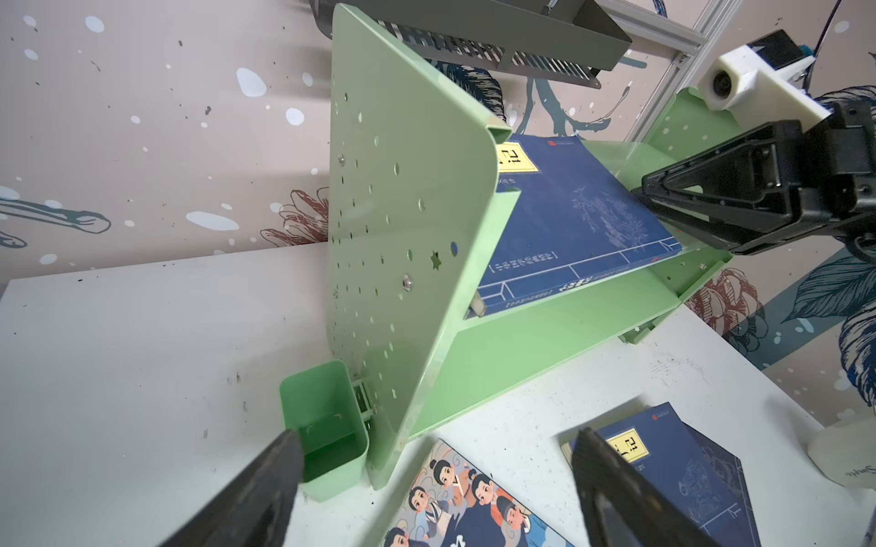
Question: Answer with one object name: which is farther from the gripper's fingertips, the cartoon book at pixel (457, 509) or the yellow label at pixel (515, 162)?
Answer: cartoon book

Question: If the robot picked up the cartoon book at pixel (457, 509) and carried it to the top book at pixel (579, 234), would that object end up farther from the camera or closer to it than where it started?
Answer: closer

Question: Which vertical direction in the image should the gripper move in to avoid contact with the top book at pixel (579, 234)?
Answer: down

Question: Holding the gripper in place, does the top book at pixel (579, 234) have to shift left to align with it horizontally? Return a boolean.
Answer: true

